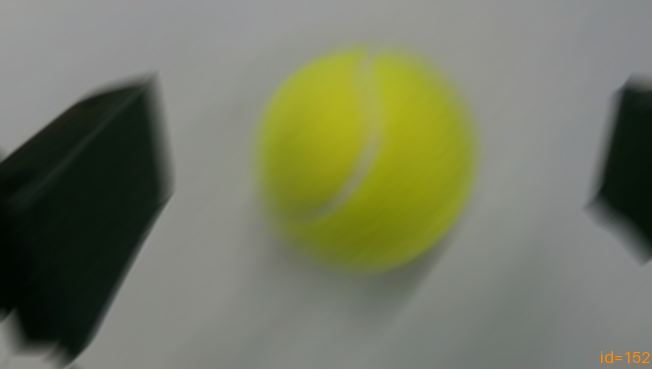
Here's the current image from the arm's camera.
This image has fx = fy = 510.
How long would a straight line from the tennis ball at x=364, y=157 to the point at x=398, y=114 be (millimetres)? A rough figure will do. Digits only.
14

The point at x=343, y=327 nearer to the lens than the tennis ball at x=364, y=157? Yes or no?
No

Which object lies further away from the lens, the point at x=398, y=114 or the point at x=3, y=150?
point at x=3, y=150

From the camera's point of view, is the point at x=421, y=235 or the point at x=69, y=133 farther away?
point at x=421, y=235

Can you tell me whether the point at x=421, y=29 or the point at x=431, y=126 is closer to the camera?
point at x=431, y=126

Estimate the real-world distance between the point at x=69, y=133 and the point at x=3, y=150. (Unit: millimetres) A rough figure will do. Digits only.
134

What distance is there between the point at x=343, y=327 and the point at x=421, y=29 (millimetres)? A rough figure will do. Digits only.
122

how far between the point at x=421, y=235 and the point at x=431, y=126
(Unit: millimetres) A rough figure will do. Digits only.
30

